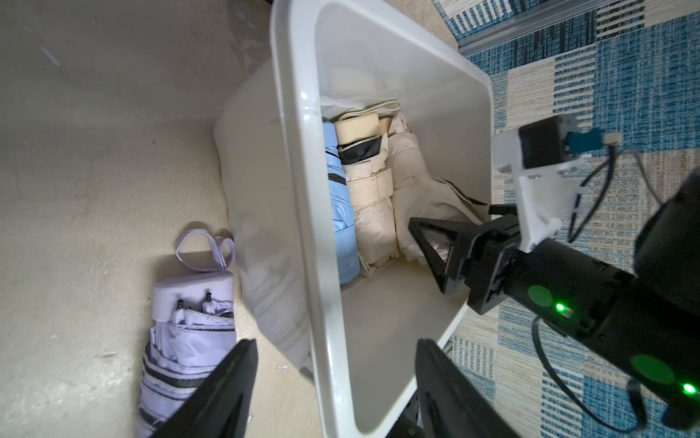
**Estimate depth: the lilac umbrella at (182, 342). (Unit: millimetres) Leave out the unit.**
160

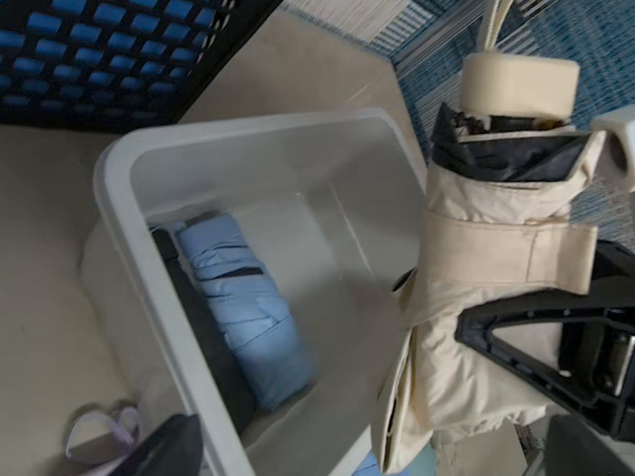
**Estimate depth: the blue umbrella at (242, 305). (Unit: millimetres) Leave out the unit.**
356

